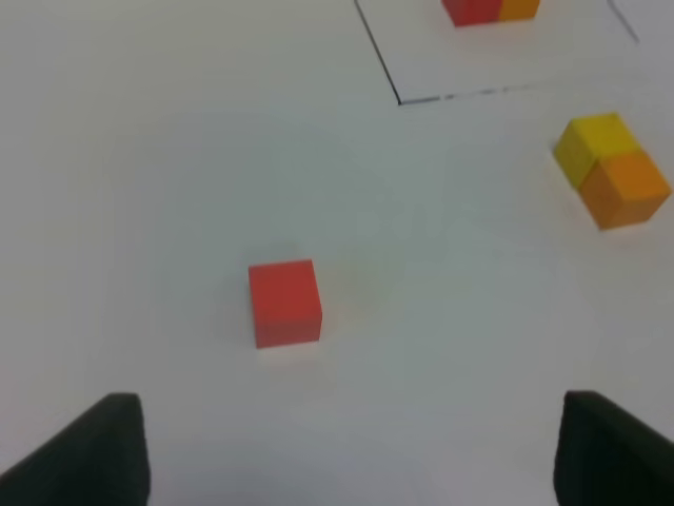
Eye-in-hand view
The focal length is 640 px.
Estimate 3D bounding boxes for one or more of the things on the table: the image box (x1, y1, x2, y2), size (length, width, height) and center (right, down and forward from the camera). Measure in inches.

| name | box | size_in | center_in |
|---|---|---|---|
| yellow cube | [554, 113, 641, 189] | [1.6, 1.4, 1.6] | [7.6, -2.9, 19.1] |

